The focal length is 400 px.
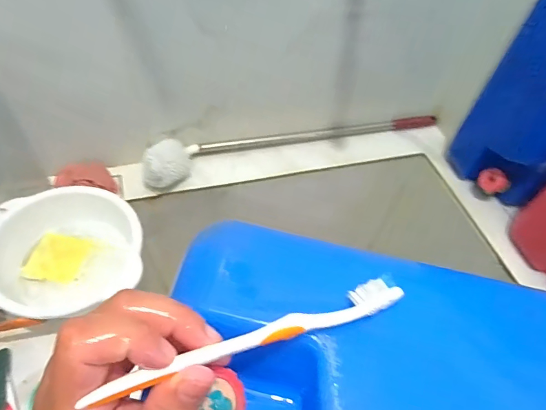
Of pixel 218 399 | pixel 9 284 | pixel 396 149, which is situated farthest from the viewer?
pixel 396 149

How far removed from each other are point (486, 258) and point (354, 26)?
0.455 m

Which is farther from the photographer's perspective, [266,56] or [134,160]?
[134,160]

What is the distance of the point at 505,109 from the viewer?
2.125 feet

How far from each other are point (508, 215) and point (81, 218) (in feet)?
2.392

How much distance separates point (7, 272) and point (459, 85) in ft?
2.799

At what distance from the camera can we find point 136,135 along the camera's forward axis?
0.691 meters

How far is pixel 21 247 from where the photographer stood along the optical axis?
1.821 feet

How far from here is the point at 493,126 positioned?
2.203 ft

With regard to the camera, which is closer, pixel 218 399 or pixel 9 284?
pixel 218 399

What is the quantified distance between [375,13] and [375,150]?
0.249 metres

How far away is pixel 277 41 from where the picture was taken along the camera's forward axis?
0.636m

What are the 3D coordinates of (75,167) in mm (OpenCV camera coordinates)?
(-335, -62, 659)

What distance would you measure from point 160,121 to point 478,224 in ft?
1.912

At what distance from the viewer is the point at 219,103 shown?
686 millimetres

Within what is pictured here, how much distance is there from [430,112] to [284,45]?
386mm

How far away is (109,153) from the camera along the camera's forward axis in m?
0.702

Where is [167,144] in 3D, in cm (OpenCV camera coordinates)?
(-17.8, -10.1, 66.6)

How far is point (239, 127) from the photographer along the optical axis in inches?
28.52

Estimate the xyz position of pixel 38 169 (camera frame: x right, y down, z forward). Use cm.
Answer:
(-40.5, -6.0, 67.0)

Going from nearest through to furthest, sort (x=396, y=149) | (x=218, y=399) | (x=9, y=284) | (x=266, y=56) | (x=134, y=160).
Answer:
(x=218, y=399) → (x=9, y=284) → (x=266, y=56) → (x=134, y=160) → (x=396, y=149)

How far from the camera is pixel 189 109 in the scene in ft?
2.236

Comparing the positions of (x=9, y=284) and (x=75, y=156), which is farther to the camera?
(x=75, y=156)
